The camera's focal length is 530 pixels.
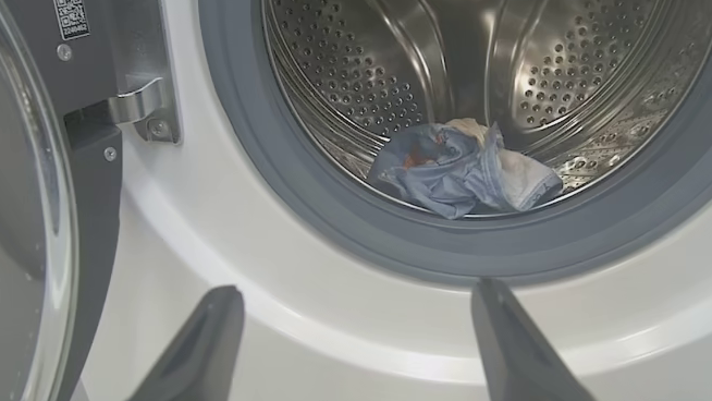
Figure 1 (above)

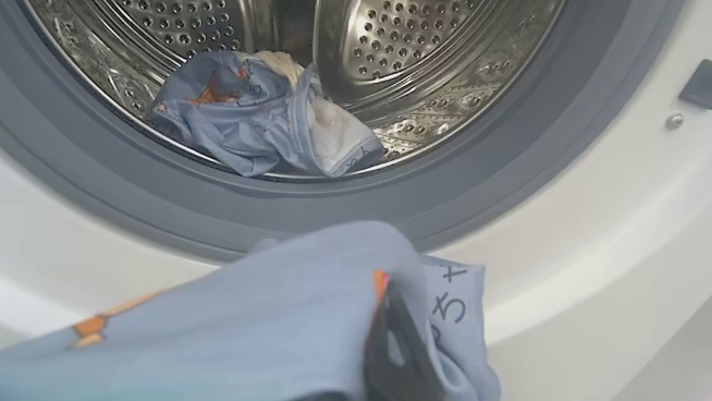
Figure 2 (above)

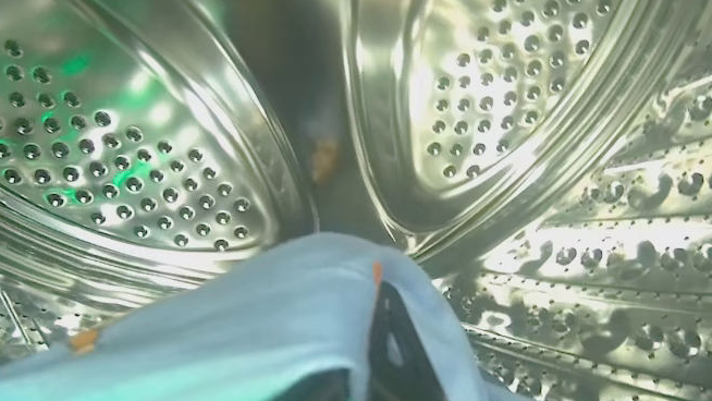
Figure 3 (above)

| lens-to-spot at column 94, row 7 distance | 30 centimetres |
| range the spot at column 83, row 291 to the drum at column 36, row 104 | 12 centimetres |
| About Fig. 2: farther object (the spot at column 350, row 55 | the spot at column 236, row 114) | The spot at column 350, row 55 |
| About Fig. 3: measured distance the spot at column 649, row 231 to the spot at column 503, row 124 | 12 centimetres |
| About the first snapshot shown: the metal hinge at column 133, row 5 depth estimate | 30 centimetres |
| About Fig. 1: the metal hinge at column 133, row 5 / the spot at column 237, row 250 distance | 16 centimetres |
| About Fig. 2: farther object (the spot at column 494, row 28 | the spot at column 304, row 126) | The spot at column 494, row 28 |
